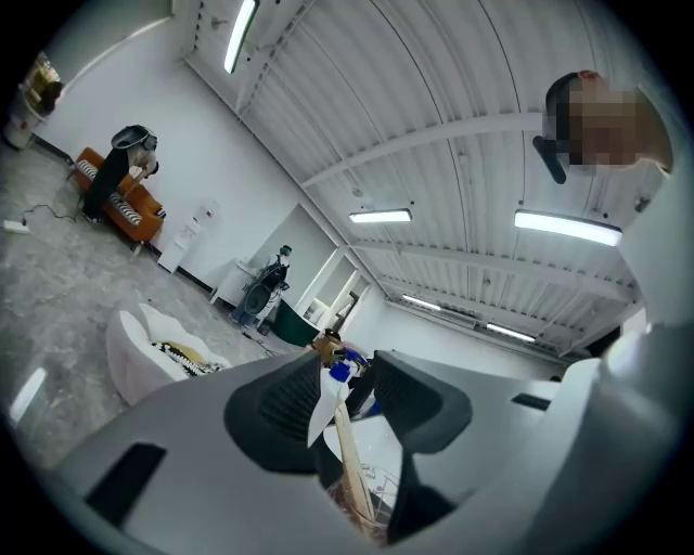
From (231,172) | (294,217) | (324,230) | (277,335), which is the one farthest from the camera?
(324,230)

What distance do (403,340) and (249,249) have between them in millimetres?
4675

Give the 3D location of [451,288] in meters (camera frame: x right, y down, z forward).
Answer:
(2.463, 0.336, 3.457)

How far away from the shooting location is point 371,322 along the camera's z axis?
492.0 centimetres

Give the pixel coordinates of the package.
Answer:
(347, 456)

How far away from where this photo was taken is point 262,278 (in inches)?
92.19

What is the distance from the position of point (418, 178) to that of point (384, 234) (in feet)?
5.128

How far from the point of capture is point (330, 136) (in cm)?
188.7

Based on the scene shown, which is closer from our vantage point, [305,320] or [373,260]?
[305,320]

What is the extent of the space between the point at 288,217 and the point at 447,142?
2963 mm

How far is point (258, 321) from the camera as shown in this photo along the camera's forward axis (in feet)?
8.801

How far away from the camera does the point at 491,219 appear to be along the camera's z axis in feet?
5.237

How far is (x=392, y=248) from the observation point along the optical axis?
3343 mm

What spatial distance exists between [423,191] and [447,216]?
19.56 inches

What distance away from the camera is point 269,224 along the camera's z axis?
2942mm

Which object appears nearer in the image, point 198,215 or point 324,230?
point 198,215

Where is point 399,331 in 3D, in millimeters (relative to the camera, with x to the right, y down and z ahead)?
(1642, 1760, 4800)

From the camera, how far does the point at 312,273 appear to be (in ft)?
12.913
